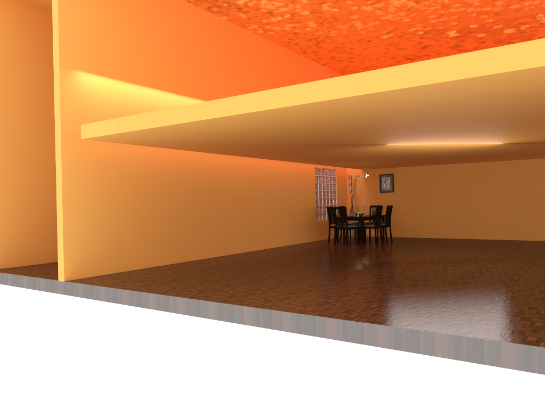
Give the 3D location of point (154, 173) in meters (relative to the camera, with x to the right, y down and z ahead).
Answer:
(-1.76, -0.46, 7.03)

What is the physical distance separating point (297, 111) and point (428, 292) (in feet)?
7.22

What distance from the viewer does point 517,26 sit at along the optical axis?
9037 millimetres

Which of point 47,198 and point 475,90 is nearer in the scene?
point 475,90

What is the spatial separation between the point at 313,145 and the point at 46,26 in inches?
194

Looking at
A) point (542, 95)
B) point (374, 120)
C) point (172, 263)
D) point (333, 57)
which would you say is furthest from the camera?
point (333, 57)

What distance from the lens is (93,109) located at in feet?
20.3

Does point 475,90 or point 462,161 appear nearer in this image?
point 475,90

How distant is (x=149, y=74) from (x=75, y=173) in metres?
1.95

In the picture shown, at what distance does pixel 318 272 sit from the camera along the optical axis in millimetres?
6085

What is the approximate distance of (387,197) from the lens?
38.6 ft

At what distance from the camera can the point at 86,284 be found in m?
5.56

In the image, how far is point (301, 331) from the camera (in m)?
3.88

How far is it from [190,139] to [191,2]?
3.13 meters

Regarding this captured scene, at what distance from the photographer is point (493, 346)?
305cm

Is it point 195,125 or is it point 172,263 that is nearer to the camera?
point 195,125

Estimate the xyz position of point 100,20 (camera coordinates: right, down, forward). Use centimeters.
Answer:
(-230, -246, 630)

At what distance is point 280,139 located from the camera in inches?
234

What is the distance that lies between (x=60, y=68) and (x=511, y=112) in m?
5.12

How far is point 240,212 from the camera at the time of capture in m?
8.70

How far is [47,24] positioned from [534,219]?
395 inches

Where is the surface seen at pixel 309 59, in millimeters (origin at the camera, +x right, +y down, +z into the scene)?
(851, -3339, 10865)

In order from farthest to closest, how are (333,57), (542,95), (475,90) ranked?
(333,57) > (542,95) > (475,90)
